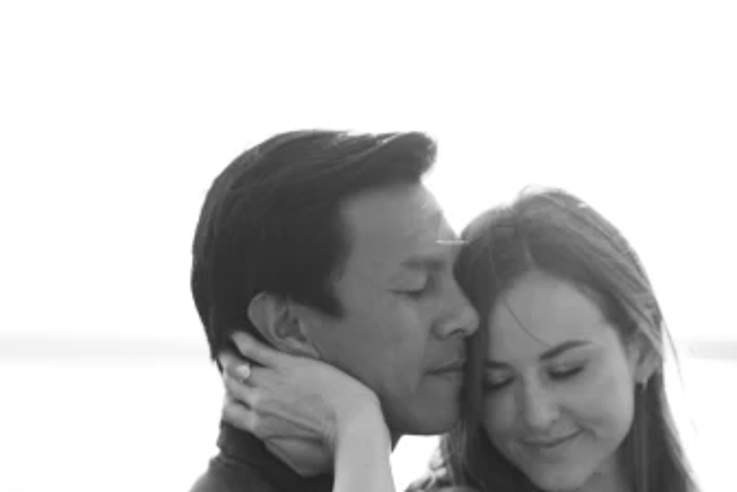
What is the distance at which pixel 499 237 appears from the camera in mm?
3031

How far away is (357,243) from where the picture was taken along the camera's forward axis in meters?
2.66

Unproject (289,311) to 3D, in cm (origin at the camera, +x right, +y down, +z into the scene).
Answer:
(-12, 10, 269)

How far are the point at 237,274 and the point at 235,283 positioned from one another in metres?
0.02

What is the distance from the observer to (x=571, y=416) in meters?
2.98

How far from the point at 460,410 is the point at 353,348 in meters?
0.33

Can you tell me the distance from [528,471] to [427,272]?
46cm

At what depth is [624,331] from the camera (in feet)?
10.1

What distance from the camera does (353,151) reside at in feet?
8.67

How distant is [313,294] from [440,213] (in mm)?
272

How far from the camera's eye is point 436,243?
2.76 meters

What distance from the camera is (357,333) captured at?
2700mm

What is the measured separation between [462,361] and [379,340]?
0.74 feet

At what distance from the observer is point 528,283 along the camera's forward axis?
2964mm

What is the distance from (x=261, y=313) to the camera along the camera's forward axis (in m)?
2.69

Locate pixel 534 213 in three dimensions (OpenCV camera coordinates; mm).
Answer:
(279, -54, 3042)

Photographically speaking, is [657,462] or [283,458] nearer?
[283,458]

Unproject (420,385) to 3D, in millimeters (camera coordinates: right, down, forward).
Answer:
(81, 217, 2792)

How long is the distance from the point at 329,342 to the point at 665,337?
771 millimetres
